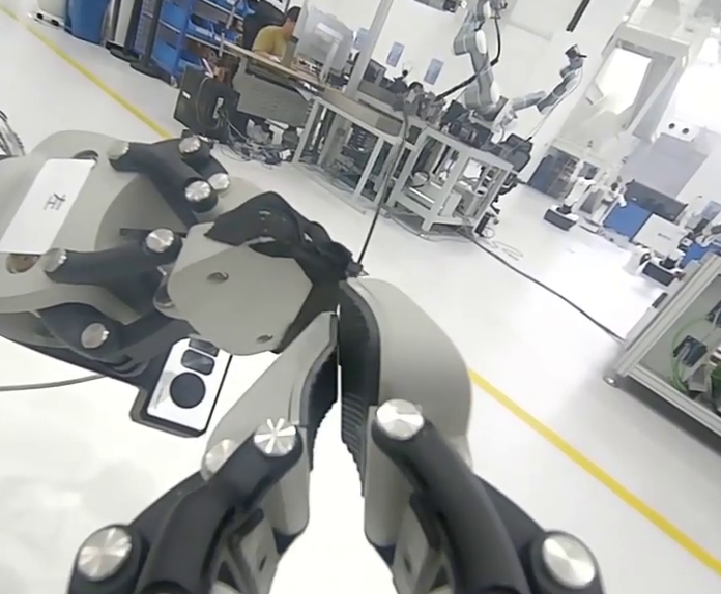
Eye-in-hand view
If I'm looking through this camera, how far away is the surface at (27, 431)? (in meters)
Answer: 0.320 m
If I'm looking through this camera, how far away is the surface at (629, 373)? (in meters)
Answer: 2.889 m
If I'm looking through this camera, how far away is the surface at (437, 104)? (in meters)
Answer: 4.104 m
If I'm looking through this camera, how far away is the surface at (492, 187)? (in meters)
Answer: 4.403 m
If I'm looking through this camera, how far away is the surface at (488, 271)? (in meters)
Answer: 3.895 m
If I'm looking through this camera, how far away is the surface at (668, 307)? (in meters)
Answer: 2.773 m
